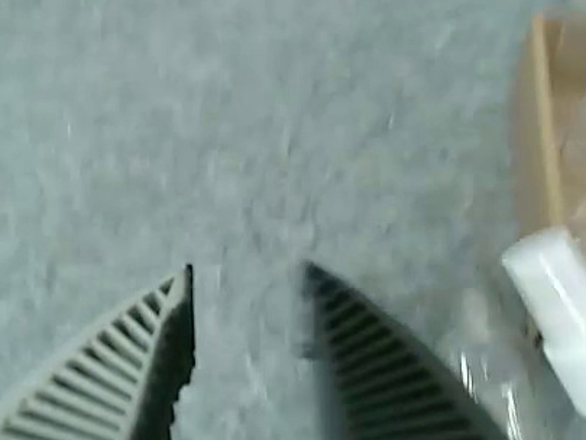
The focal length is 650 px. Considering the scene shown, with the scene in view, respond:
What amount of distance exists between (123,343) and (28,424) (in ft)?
0.064

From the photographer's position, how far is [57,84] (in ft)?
1.430

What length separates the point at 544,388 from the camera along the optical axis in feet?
0.991

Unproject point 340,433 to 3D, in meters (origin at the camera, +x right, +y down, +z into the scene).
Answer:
(0.006, 0.028, 0.088)

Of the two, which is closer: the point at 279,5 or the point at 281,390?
the point at 281,390

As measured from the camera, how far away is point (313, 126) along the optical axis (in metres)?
0.402

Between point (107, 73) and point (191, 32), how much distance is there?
0.066m

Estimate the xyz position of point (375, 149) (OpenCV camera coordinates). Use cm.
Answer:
(4.9, -4.2, 38.9)

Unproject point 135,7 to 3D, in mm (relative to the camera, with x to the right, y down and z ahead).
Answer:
(-117, -157, 471)

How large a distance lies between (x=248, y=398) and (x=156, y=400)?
225mm

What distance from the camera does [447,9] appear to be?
0.447m

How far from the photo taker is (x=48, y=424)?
0.285ft

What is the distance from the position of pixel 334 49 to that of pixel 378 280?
0.565 feet

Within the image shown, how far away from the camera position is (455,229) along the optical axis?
1.172ft

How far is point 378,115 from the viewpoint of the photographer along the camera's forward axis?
1.321 feet

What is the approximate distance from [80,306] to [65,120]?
135 millimetres

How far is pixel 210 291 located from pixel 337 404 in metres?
0.257

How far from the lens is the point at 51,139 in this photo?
41.0 centimetres

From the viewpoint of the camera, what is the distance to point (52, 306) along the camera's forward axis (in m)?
0.351

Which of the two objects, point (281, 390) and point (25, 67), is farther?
point (25, 67)
